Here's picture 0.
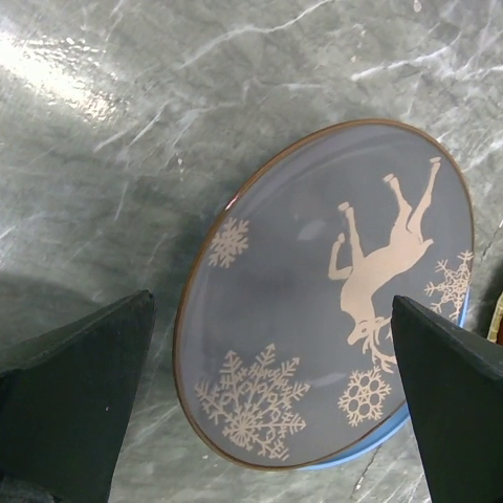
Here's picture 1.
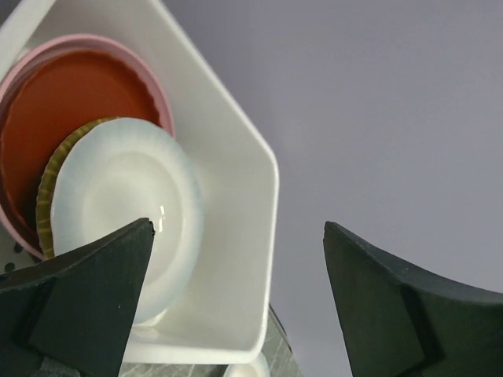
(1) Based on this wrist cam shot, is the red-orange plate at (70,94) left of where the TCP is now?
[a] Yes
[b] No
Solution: a
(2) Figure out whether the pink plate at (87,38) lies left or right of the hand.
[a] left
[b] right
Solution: a
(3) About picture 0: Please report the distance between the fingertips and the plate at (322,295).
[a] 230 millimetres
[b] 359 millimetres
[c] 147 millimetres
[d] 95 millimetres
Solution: d
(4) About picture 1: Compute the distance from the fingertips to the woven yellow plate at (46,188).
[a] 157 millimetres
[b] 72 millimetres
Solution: a
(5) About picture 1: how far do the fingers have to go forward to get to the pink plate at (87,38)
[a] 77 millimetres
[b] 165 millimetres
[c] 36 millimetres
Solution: b
